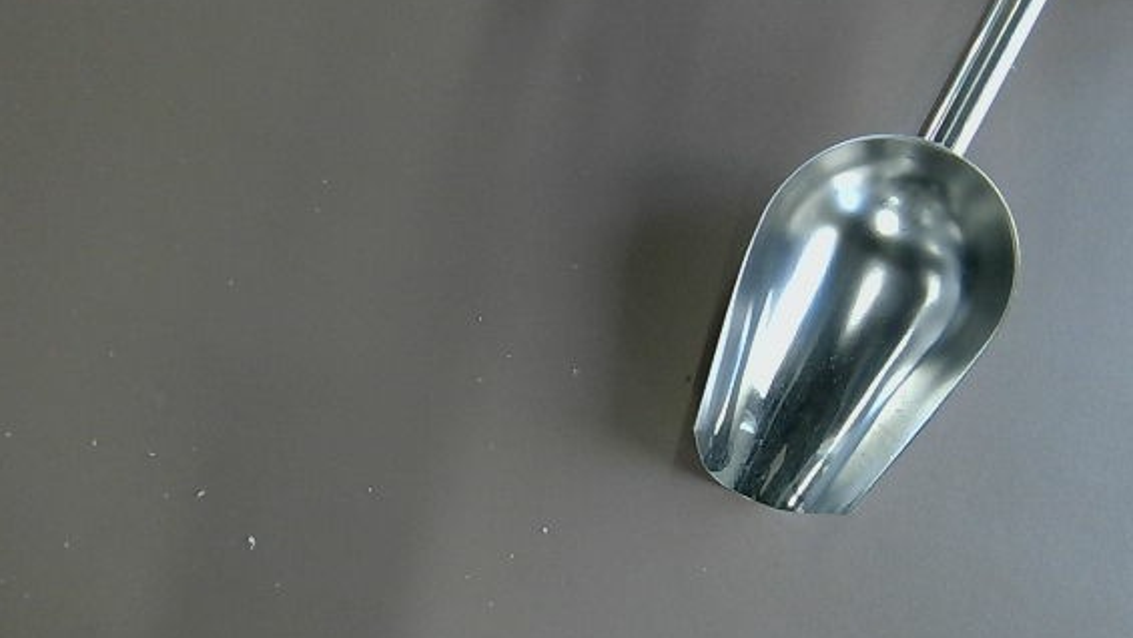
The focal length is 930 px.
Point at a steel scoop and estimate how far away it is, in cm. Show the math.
Pixel: (861, 328)
Edges: (801, 166), (1017, 253)
Apparent size = √((1017 − 801)² + (253 − 166)²) = 233 px
Real size ≈ 8.3 cm
Depth = focal length × real size / apparent size = 930 × 8.3 / 233 = 33.1 cm
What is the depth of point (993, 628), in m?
0.37
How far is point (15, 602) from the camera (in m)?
0.35
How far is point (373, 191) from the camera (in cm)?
37.0
